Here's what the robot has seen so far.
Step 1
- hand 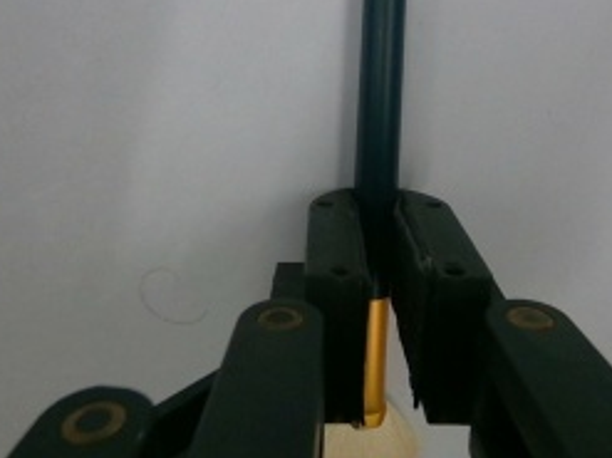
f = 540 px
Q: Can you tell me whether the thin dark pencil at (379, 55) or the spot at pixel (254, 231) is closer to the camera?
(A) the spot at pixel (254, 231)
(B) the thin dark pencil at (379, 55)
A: (B) the thin dark pencil at (379, 55)
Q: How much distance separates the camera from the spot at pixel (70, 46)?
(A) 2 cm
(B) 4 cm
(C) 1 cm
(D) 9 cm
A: (D) 9 cm
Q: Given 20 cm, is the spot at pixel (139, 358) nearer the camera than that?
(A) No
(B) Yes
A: (B) Yes
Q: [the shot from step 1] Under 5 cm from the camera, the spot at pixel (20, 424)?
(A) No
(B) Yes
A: (A) No
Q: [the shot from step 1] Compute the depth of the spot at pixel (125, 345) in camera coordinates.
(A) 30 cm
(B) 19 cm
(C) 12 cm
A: (C) 12 cm
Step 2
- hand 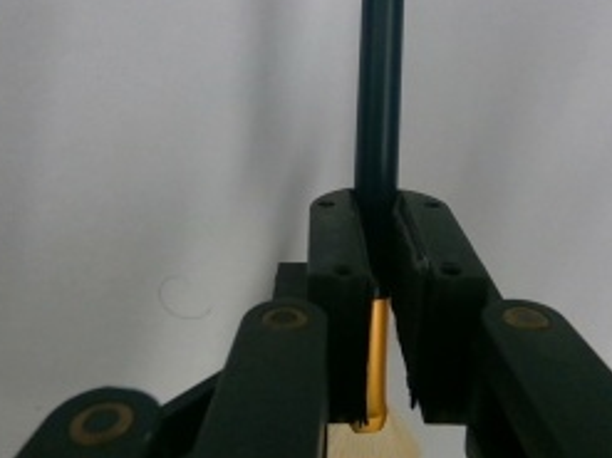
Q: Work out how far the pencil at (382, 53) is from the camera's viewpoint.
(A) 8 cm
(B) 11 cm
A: (A) 8 cm
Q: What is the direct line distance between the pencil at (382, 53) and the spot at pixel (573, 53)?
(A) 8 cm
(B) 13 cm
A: (A) 8 cm
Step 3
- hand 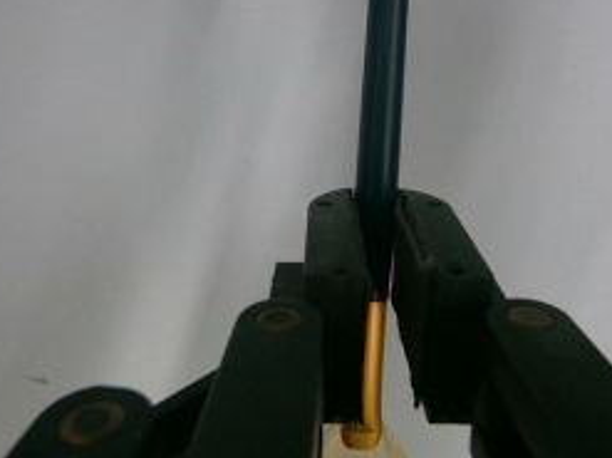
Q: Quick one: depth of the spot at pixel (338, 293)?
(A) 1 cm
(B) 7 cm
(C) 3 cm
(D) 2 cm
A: (B) 7 cm
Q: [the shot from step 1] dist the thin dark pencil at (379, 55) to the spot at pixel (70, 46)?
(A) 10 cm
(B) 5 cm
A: (B) 5 cm
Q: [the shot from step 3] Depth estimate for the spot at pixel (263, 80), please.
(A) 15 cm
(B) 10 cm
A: (A) 15 cm
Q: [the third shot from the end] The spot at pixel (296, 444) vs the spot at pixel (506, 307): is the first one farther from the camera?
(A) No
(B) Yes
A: (A) No
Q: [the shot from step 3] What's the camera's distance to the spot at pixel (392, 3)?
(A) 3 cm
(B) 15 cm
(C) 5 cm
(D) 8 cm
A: (D) 8 cm
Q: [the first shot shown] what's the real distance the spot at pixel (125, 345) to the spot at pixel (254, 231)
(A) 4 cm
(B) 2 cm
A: (A) 4 cm
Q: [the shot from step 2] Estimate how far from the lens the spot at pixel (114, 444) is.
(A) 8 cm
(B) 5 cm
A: (B) 5 cm
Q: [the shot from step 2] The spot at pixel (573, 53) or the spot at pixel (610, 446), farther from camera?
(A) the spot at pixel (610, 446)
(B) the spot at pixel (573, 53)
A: (B) the spot at pixel (573, 53)
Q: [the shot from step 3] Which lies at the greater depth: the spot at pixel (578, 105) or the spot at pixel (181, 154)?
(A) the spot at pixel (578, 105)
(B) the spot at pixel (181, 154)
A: (A) the spot at pixel (578, 105)
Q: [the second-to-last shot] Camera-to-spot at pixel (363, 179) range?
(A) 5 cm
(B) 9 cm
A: (B) 9 cm
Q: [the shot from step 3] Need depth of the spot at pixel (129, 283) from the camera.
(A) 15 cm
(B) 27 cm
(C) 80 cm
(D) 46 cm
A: (A) 15 cm
